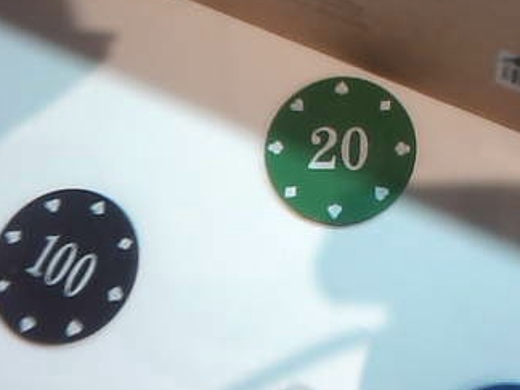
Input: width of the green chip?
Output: 0.038 m
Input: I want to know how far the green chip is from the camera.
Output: 0.185 m
